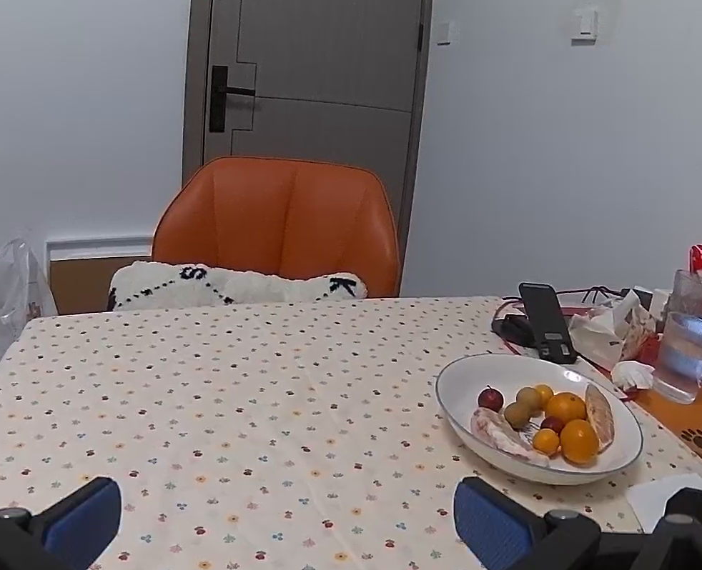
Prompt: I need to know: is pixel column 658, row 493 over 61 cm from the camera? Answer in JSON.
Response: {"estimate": false}

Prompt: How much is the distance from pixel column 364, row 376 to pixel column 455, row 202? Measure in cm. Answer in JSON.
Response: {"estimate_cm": 137.6}

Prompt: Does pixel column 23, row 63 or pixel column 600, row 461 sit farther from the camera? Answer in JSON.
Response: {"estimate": "pixel column 23, row 63"}

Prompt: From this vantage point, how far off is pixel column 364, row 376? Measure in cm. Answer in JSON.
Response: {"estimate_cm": 54.9}

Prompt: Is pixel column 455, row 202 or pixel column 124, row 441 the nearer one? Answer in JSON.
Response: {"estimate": "pixel column 124, row 441"}

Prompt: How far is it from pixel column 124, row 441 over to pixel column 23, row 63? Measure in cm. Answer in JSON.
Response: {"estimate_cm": 162.3}

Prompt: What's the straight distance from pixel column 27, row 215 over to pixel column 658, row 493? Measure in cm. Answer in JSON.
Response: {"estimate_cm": 188.1}

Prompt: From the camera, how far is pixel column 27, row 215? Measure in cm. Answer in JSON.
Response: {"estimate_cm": 158.8}

